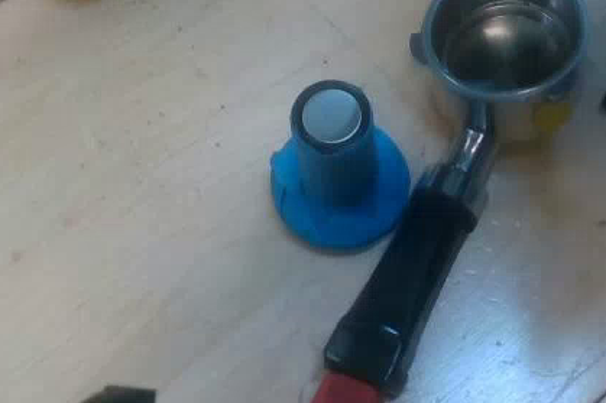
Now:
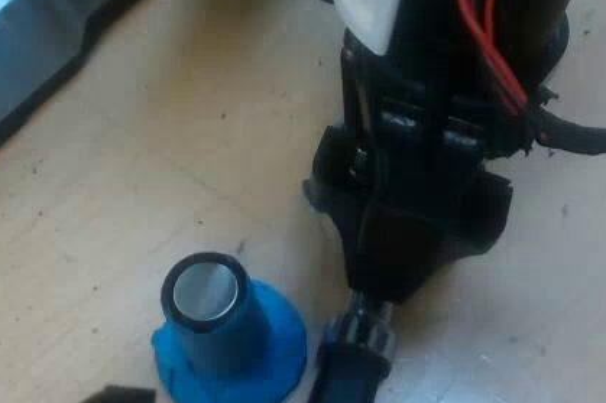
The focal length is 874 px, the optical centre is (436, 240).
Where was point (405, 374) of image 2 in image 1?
[495, 237]
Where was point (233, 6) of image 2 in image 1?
out of view
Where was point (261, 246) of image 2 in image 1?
[377, 94]
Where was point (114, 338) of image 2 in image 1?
[234, 156]
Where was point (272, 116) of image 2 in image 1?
out of view
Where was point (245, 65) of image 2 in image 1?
out of view
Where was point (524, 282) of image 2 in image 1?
out of view
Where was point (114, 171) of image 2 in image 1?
out of view
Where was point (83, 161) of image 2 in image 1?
out of view
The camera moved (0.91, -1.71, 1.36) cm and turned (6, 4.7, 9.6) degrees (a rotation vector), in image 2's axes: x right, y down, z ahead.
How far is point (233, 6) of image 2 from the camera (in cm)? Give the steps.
In image 1: out of view, so can't triangulate
Depth by eye: about 36.6 cm
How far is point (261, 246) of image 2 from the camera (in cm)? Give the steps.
In image 1: (377, 94)
Lens distortion: small
Corrected for the turn = (377, 94) rotated by (-6, -4.7, -9.6) degrees = (290, 203)
Disparity in y = 203 - 246 = -43 px
Pixels from centre = 203 - 240 = -37 px
Depth = (focal length * move down - pixels from centre * move ahead) / disparity = (874 * (-1.71) - (-37) * 1.36) / (-43) = (-1494.54 - (-50.32)) / (-43) = -1444.22 / (-43) = 33.6 cm
